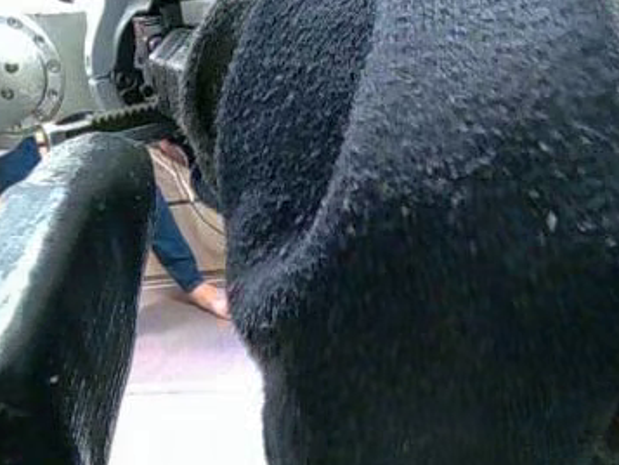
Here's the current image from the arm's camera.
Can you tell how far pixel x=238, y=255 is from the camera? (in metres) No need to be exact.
0.09 m
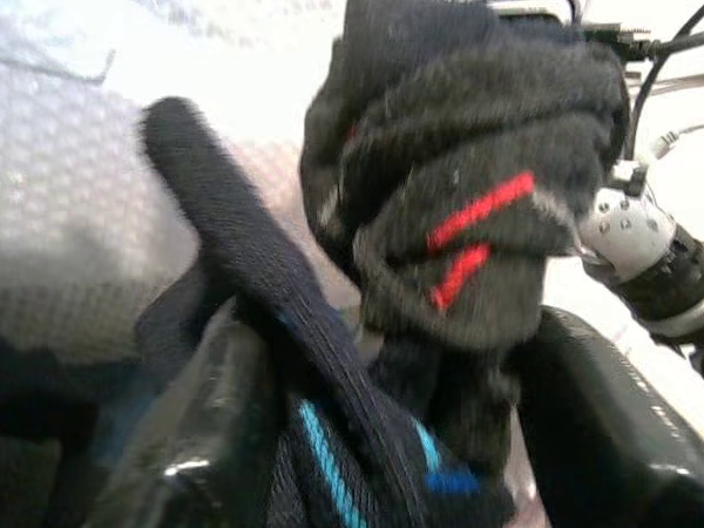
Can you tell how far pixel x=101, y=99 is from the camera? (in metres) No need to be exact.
0.20 m
